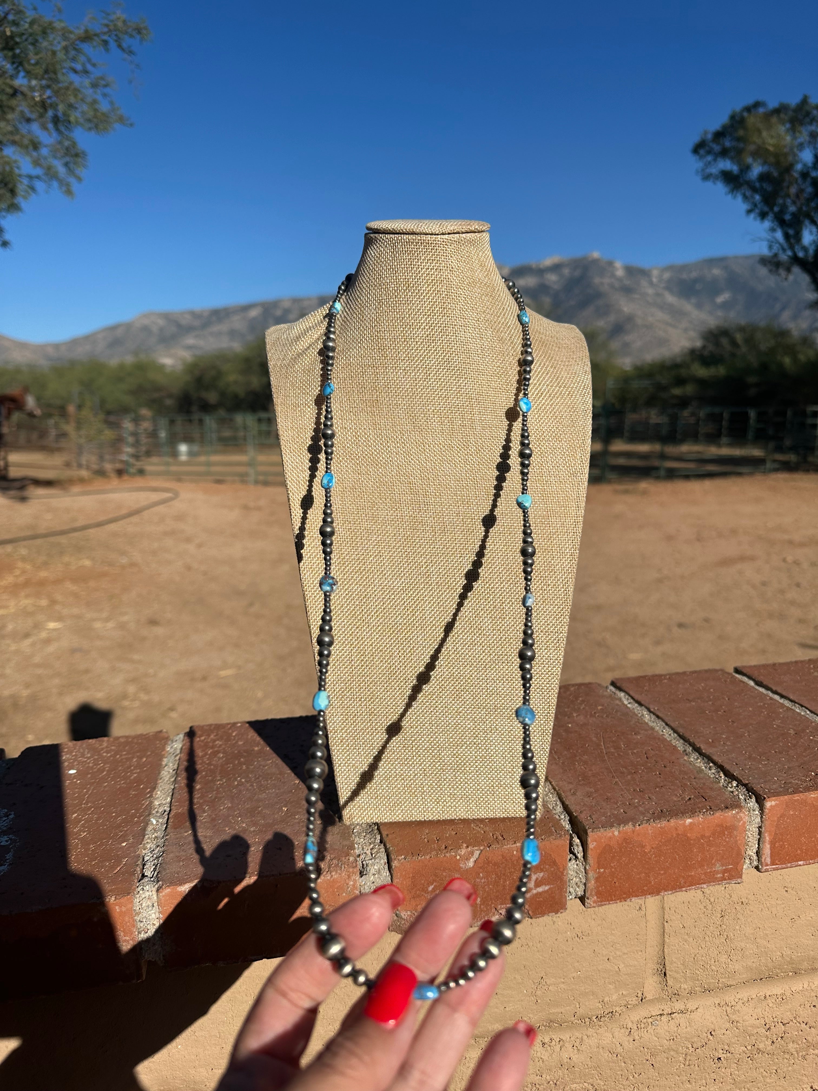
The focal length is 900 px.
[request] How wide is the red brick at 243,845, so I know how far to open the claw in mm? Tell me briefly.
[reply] The width of the red brick at 243,845 is 104 millimetres.
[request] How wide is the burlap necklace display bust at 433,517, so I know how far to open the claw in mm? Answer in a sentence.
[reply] The width of the burlap necklace display bust at 433,517 is 165 millimetres.
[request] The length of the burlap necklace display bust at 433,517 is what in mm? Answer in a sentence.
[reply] Based on the photo, the length of the burlap necklace display bust at 433,517 is estimated at 340 millimetres.
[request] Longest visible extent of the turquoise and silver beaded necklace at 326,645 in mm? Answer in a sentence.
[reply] Lengthwise, the turquoise and silver beaded necklace at 326,645 comes in at around 357 millimetres.
